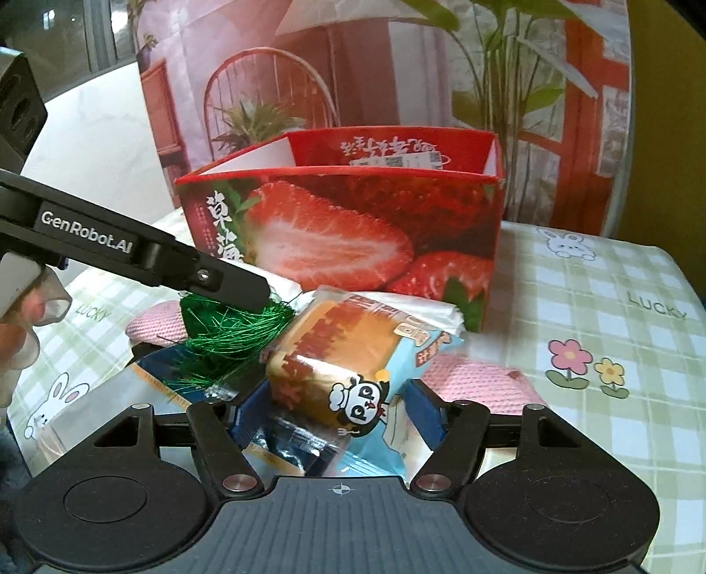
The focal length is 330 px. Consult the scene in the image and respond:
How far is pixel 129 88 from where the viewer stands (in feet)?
2.65

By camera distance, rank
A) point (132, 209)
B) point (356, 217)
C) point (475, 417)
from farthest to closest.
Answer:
1. point (132, 209)
2. point (356, 217)
3. point (475, 417)

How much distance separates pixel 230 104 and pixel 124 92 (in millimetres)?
635

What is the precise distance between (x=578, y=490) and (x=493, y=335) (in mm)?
224

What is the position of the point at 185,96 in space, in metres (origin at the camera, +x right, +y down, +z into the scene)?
(-0.417, -0.572, 0.684)

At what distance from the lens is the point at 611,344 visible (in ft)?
0.71

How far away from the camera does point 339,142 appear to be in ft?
1.41

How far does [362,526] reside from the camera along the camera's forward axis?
46mm

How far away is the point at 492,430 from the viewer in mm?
81

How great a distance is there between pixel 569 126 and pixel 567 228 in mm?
179

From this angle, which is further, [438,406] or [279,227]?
[279,227]

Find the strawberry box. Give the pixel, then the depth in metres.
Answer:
[353, 239], 0.253 metres

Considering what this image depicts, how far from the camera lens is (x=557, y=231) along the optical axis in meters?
0.40

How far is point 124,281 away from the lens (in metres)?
0.42

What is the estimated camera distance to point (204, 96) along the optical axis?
652 mm

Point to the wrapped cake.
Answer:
[336,358]

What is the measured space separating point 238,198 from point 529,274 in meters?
0.30

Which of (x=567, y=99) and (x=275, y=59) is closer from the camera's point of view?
(x=567, y=99)

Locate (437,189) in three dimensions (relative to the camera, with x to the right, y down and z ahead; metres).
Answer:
(0.064, -0.078, 0.200)
